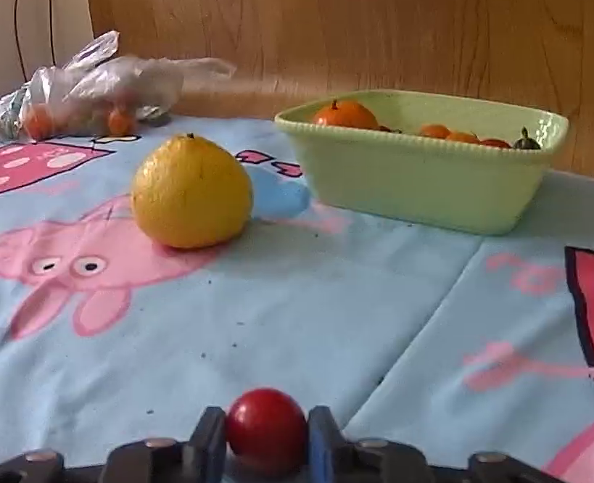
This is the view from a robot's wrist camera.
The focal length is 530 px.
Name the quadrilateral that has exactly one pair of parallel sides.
a trapezoid (trapezium)
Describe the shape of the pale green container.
It is a rectangular open-topped basket with sloping sides.
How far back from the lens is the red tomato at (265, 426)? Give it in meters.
~0.109 m
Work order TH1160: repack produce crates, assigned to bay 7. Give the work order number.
TH1160
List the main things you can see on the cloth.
yellow fruit, green basket, small red ball-shaped item, plastic bag
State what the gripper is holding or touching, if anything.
A small, round, shiny red item is between the gripper's fingers.
